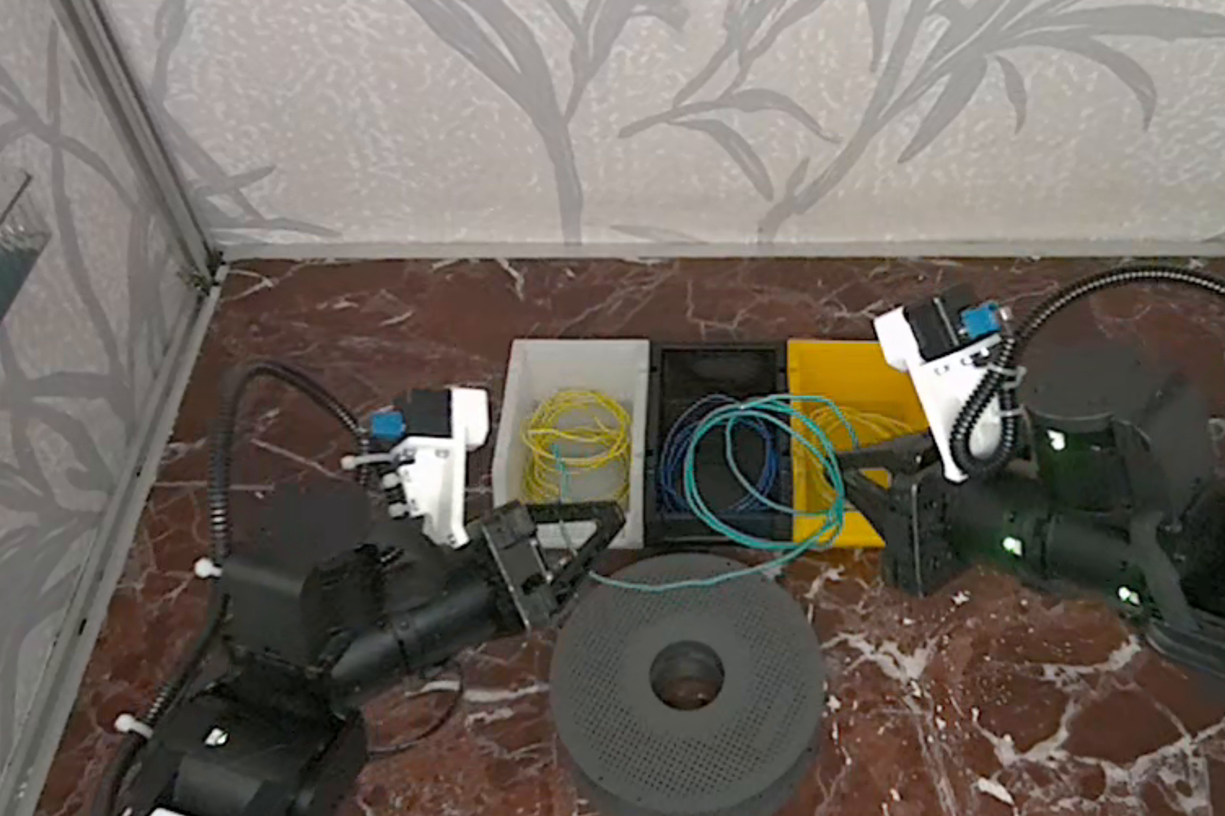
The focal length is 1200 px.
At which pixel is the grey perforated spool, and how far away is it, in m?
(688, 691), 0.927 m
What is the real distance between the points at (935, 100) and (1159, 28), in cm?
20.8
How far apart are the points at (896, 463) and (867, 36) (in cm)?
58.8
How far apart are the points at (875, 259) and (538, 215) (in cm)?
35.4
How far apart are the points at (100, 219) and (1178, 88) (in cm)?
101.6
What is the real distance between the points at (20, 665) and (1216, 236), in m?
1.201
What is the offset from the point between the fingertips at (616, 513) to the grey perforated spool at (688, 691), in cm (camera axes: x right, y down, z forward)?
3.7, 16.5, 21.2
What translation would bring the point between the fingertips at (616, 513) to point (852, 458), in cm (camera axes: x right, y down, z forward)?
13.5, -3.7, -5.2
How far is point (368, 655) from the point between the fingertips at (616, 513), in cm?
17.2
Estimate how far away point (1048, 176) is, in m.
1.221
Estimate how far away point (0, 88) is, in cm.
95.5
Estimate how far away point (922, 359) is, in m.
0.596
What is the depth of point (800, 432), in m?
1.006
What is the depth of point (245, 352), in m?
1.157
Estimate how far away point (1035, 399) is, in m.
0.505
